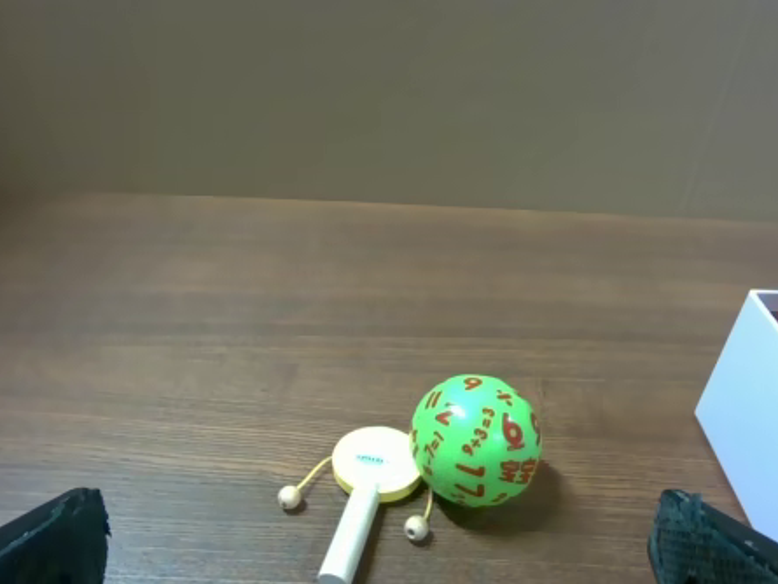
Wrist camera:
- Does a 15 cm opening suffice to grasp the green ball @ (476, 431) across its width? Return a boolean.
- true
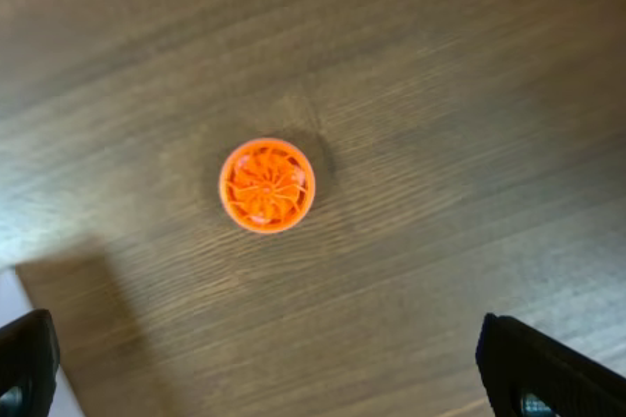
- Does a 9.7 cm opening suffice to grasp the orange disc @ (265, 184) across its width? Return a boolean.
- true
